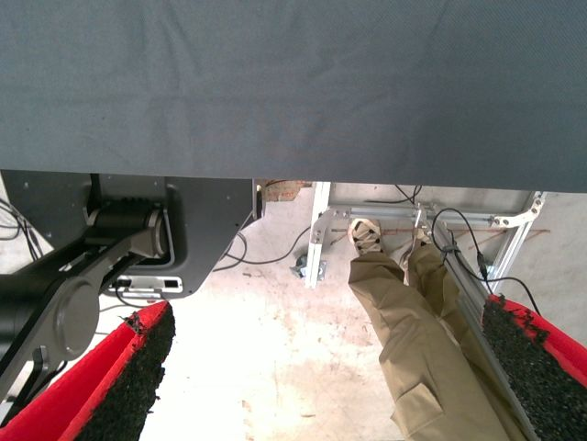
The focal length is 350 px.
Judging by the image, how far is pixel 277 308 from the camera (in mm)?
1612

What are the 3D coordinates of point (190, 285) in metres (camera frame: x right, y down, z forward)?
(-0.331, 0.212, 1.073)

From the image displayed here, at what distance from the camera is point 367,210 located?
1.281 m

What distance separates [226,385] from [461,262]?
1.469 m

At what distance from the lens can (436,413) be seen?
719 millimetres

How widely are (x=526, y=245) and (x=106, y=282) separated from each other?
1556 mm

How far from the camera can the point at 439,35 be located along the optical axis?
208mm

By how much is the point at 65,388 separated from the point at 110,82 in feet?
0.667

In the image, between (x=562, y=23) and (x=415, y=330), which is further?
(x=415, y=330)

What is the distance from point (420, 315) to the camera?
873 mm

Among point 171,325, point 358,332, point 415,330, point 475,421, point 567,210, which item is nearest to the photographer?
point 171,325

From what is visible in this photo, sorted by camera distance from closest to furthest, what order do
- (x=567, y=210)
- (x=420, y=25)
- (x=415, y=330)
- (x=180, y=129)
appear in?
(x=420, y=25)
(x=180, y=129)
(x=415, y=330)
(x=567, y=210)

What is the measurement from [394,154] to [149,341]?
0.208 m

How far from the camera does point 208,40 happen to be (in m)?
0.206

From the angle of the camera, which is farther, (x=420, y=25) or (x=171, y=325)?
(x=420, y=25)

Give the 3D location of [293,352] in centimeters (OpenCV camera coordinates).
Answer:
(-3.0, 68.6, 176.7)

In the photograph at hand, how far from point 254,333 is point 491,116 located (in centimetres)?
162.3

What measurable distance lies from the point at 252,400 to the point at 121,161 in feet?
6.617

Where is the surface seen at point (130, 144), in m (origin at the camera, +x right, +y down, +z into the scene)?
(-0.114, -0.048, 0.237)

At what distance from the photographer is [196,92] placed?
8.71 inches

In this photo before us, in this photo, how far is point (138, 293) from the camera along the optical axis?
1083 millimetres

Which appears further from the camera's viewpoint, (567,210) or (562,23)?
(567,210)

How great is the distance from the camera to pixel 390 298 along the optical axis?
0.976 metres
